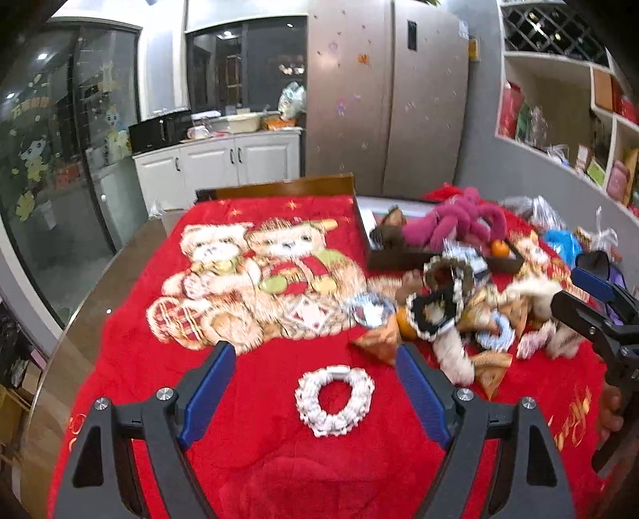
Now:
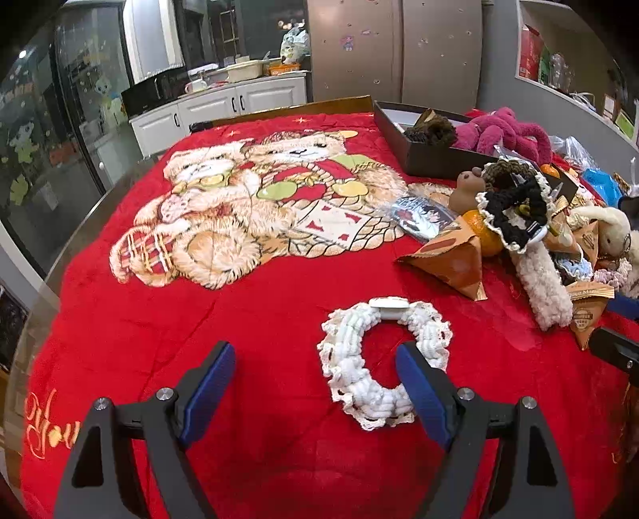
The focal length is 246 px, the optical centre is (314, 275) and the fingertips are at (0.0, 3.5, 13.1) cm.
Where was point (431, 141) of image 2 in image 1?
[386, 248]
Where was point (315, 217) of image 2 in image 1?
[298, 309]
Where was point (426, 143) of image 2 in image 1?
[383, 249]
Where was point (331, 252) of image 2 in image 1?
[307, 336]
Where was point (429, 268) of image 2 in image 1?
[367, 349]
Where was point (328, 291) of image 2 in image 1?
[304, 361]
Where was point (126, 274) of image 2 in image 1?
[166, 337]
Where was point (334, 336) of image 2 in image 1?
[303, 386]
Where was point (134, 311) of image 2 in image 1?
[176, 365]
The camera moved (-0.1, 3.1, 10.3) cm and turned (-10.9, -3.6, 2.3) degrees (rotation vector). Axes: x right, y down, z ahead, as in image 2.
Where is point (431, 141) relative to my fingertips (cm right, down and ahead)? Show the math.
In image 1: (386, 248)
Lens distortion: too large to triangulate
Estimated depth ≈ 19.1 cm
Right of the camera ≈ 11.2 cm
Down from the camera ≈ -12.9 cm
Offset = (right, down, depth) - fingertips = (11.2, -12.9, 19.1) - (0.0, 3.5, 13.1) = (11.2, -16.4, 6.0) cm
If I closed now, would that point be between the fingertips? no
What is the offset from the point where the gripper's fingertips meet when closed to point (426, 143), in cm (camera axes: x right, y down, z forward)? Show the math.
In image 1: (383, 249)
Lens distortion: too large to triangulate
Estimated depth ≈ 19.9 cm
Right of the camera ≈ 11.1 cm
Down from the camera ≈ -13.1 cm
Offset = (right, down, depth) - fingertips = (11.1, -13.1, 19.9) - (0.0, 3.5, 13.1) = (11.1, -16.6, 6.8) cm
If I closed now, would that point be between the fingertips? no
